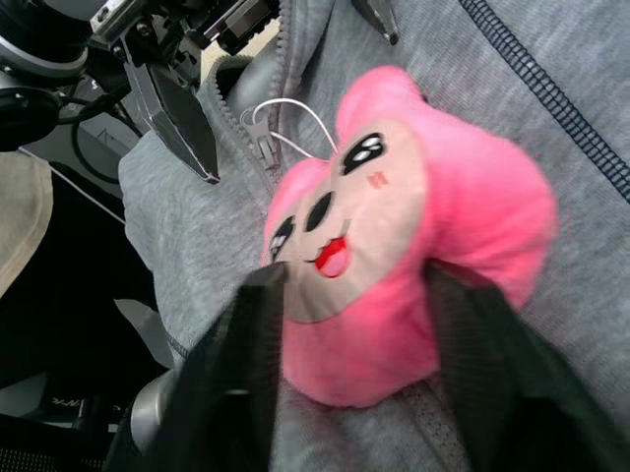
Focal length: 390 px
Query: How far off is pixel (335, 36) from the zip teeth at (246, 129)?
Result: Approximately 56 mm.
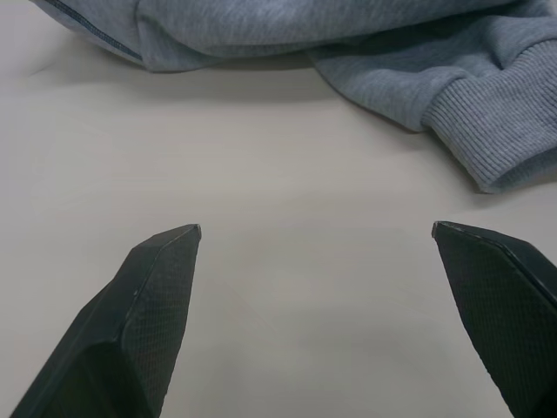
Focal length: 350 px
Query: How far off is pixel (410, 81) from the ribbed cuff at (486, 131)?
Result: Approximately 44 mm.
